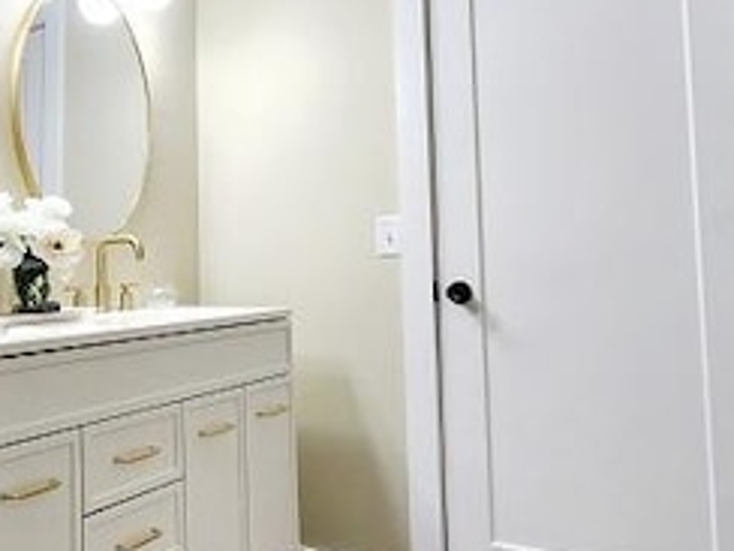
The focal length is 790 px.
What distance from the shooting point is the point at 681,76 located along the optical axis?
232 cm

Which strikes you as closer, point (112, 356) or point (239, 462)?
point (112, 356)

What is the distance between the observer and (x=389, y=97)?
2593 millimetres

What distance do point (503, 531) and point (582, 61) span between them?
1.34 metres

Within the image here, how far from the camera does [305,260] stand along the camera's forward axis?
2710 mm

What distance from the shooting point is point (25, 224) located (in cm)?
182

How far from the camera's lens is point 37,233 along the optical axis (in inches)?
72.9

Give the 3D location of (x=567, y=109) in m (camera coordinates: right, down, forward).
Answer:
(0.52, -0.47, 2.42)

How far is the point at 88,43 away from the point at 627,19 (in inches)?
59.6

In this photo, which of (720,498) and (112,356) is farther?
(720,498)

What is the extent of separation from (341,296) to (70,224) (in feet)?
3.00

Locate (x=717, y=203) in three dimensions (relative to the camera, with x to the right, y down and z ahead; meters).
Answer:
(0.83, -0.19, 2.31)

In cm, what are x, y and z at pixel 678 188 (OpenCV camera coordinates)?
(75, -24, 234)

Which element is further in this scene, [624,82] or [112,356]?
[624,82]

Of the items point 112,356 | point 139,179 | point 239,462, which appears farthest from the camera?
point 139,179

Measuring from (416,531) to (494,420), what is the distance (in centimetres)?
42

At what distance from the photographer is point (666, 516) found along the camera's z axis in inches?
93.7

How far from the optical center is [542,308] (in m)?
2.47

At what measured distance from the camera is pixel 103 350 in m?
1.66

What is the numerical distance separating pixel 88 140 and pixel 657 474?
5.92 ft

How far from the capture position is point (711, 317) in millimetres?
2323

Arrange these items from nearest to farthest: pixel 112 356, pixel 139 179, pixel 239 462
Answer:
pixel 112 356, pixel 239 462, pixel 139 179

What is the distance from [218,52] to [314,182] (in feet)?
2.08
